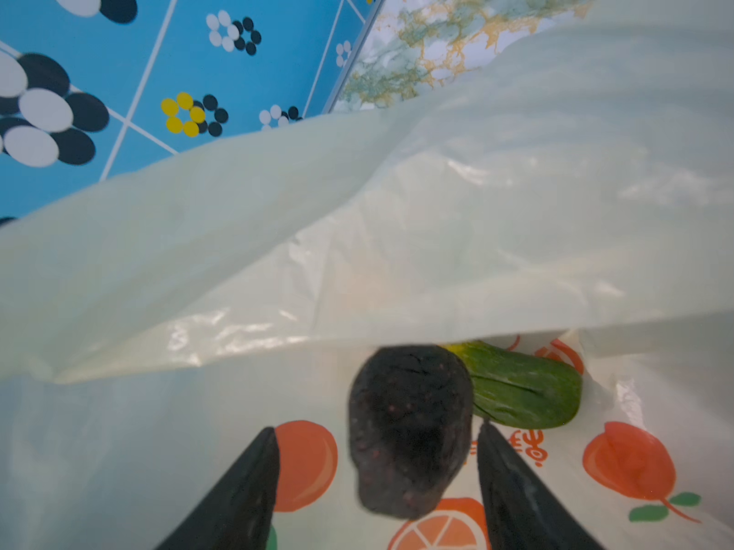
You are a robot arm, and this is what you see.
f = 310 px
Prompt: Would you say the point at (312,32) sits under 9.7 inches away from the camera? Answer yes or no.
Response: no

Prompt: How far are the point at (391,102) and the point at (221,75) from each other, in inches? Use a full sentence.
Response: In the real scene, the point at (391,102) and the point at (221,75) are separated by 8.5 inches, point to point.

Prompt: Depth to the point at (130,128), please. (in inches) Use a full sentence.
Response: From where the picture was taken, the point at (130,128) is about 13.7 inches away.

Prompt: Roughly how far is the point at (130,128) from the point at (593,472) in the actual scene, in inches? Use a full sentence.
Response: A straight line from the point at (130,128) to the point at (593,472) would be 20.0 inches long.

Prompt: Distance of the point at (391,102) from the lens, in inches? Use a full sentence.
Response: The distance from the camera to the point at (391,102) is 14.0 inches.

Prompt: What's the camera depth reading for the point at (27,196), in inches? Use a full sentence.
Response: The point at (27,196) appears at a camera distance of 12.6 inches.

